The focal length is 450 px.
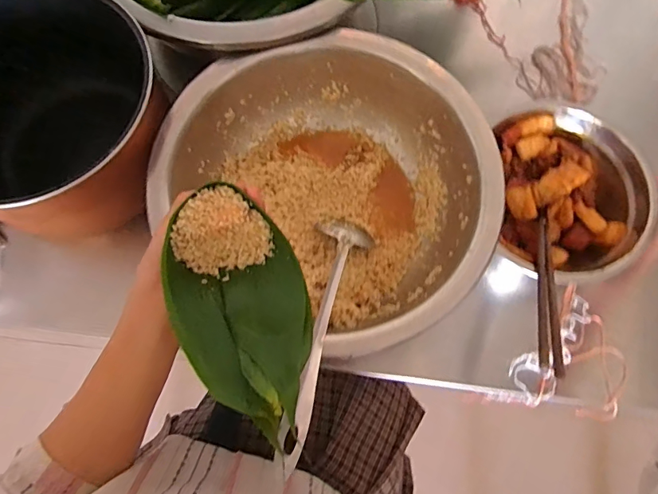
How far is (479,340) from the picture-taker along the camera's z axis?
1.888 feet

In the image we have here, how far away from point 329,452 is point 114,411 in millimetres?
263

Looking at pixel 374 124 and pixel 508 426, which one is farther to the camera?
pixel 508 426

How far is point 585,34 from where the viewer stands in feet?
1.922

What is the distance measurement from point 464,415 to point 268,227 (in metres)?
0.894

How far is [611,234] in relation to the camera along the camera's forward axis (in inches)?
18.59

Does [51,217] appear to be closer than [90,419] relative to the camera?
No

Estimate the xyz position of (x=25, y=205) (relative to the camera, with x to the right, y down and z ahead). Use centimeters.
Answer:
(-25.3, -3.5, 37.5)

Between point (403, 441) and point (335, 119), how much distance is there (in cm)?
39.8

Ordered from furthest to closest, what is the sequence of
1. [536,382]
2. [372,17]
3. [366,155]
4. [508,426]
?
[508,426]
[372,17]
[366,155]
[536,382]

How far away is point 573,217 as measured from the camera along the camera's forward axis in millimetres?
484

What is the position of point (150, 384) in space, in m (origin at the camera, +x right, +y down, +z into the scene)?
(-0.131, 0.101, 0.331)

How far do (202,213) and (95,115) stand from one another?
0.334 metres

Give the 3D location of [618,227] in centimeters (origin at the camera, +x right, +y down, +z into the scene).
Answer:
(30.5, -2.1, 47.4)

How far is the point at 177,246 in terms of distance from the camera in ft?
1.066

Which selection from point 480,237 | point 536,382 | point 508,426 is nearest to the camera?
point 480,237

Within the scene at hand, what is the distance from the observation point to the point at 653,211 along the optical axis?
17.87 inches

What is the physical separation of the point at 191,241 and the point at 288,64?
0.252 metres

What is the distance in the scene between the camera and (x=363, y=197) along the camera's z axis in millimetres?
511

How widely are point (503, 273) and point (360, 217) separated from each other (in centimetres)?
23.3

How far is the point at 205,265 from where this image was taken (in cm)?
34.0

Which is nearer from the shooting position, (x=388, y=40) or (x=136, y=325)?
(x=136, y=325)

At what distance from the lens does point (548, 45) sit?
0.578 metres
